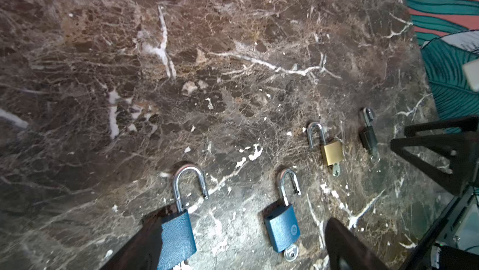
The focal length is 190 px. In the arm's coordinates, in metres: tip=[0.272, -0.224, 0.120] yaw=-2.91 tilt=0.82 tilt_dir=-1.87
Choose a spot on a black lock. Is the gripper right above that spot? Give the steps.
Black lock: pixel (368, 137)
Spot straight below the gripper: (185, 198)
Offset right in the image ≈ 0.295 m
Offset up in the image ≈ 0.068 m
Image right, in the arm's axes = (cos(yaw), sin(yaw)) = (cos(-2.91), sin(-2.91)) = (-0.973, -0.230)
Image up, in the arm's axes = (-sin(yaw), cos(yaw)) = (0.230, -0.973)
Move = offset right × image right + offset up × image up = 0.295 × (-0.973, -0.230) + 0.068 × (0.230, -0.973) = (-0.271, -0.134) m
Goal = tip + move = (0.272, -0.224) + (-0.271, -0.134) = (0.001, -0.358) m
Distance to move = √((-0.271)² + (-0.134)²) = 0.302 m
Lined up (within 0.02 m)? 0.302 ≥ 0.02, so no
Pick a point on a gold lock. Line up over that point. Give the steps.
Gold lock: pixel (331, 153)
Spot straight below the gripper: (185, 198)
Offset right in the image ≈ 0.200 m
Offset up in the image ≈ 0.042 m
Image right, in the arm's axes = (cos(yaw), sin(yaw)) = (cos(-2.91), sin(-2.91)) = (-0.973, -0.230)
Image up, in the arm's axes = (-sin(yaw), cos(yaw)) = (0.230, -0.973)
Move = offset right × image right + offset up × image up = 0.200 × (-0.973, -0.230) + 0.042 × (0.230, -0.973) = (-0.185, -0.087) m
Goal = tip + move = (0.272, -0.224) + (-0.185, -0.087) = (0.087, -0.311) m
Distance to move = √((-0.185)² + (-0.087)²) = 0.204 m
Lined up already (within 0.02 m)? 0.204 ≥ 0.02, so no
